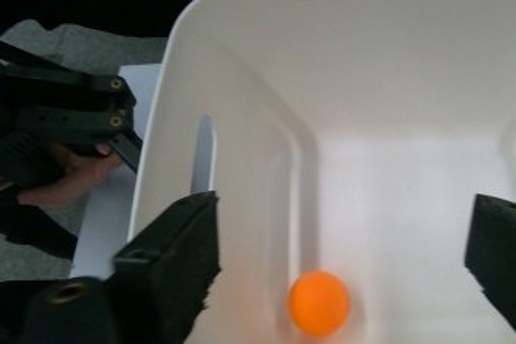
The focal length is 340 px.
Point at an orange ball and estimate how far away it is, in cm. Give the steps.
Position in the image: (318, 302)
Edge pixels: (319, 270), (319, 337)
Span in pixels = 337 - 270 = 67 px
True span: about 4.1 cm
Depth = focal length * true span / span in pixels = 340 * 4.1 / 67 = 20.8 cm
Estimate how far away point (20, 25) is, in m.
1.314
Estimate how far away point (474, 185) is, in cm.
27.4
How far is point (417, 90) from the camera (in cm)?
24.4
